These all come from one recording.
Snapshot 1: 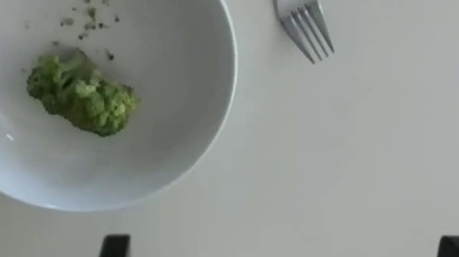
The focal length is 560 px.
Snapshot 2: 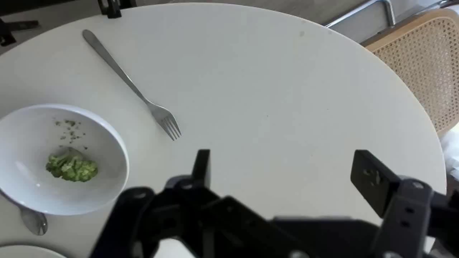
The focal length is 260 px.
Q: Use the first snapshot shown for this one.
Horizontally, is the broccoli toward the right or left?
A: left
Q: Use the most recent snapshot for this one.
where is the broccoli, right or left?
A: left
